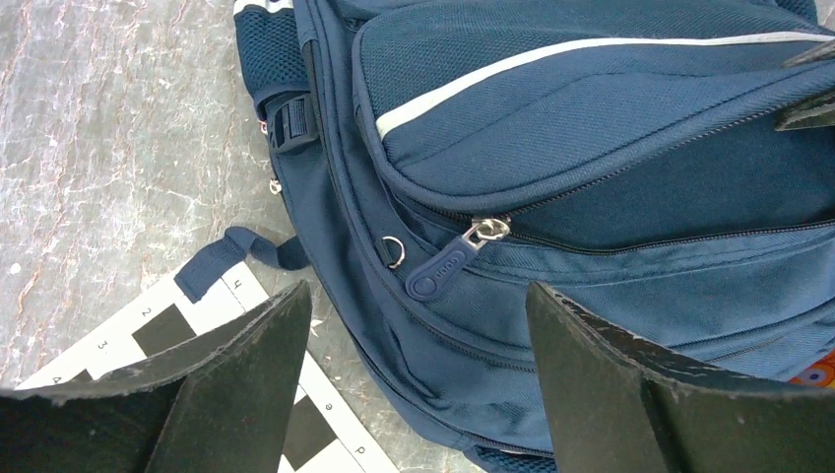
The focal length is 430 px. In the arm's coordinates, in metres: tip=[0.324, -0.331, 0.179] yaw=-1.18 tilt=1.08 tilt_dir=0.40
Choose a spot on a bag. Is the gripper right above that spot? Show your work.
Bag: at (517, 142)
Spot straight below the gripper: (419, 293)
Offset right in the picture: about 0.032 m
Offset up in the picture: about 0.045 m
Picture right, in the arm's axes = (cos(yaw), sin(yaw)) = (cos(-1.18), sin(-1.18)) = (0.381, -0.925)
Picture up, in the arm's axes = (-sin(yaw), cos(yaw)) = (0.925, 0.381)
Move = offset right * picture right + offset up * picture up = 0.032 * (0.381, -0.925) + 0.045 * (0.925, 0.381) = (0.054, -0.012) m
New position = tip + move = (0.324, -0.331) + (0.054, -0.012) = (0.378, -0.343) m
Distance to move = sqrt(0.054^2 + (-0.012)^2) = 0.055 m
Lined up (within 0.02 m)? 0.055 >= 0.02, so no
